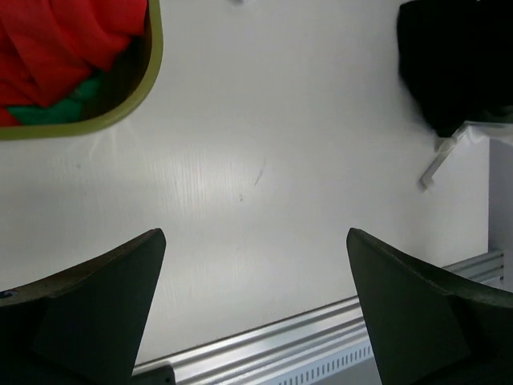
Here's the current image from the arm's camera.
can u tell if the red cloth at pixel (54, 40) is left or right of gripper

left

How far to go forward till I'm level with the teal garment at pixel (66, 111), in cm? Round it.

18

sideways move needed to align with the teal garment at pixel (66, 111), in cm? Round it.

19 left

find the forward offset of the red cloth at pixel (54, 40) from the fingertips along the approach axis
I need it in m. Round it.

0.16

